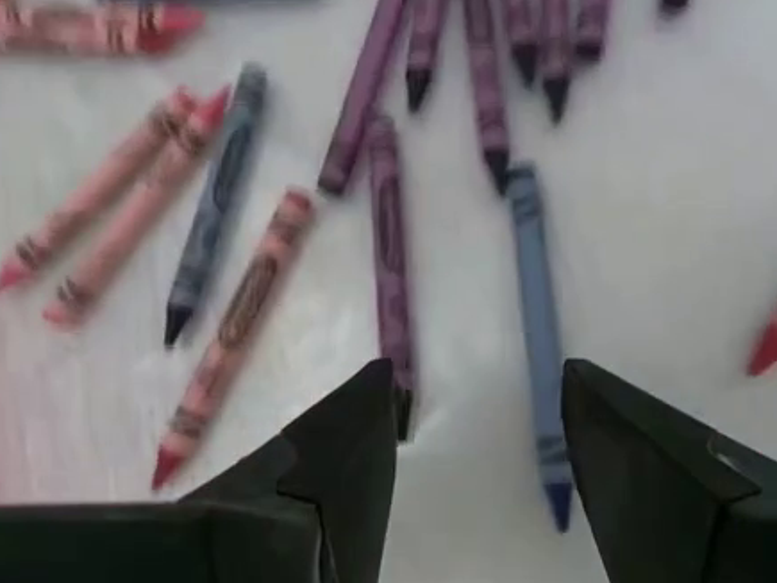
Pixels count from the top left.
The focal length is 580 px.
> left or right of the jaws: the purple crayon seen at (381, 34)
Tell me briefly.
Confirmed: left.
> What 3D move, in the hand's own frame, puts the fingertips on the blue crayon seen at (199, 254)? No need to be exact. Answer in a sentence.
You'd move 0.08 m to the left, 0.01 m up and 0.07 m forward.
> Along the tool's pointing axis, how far past the tip is the purple crayon seen at (381, 34)? No need to be exact. Tell me briefly.
0.09 m from the fingertips.
> Homework: in the wrist camera image, how far above or below the gripper axis is the purple crayon seen at (381, 34)? No need to be exact. Tell me briefly.
Should be 0.07 m up.
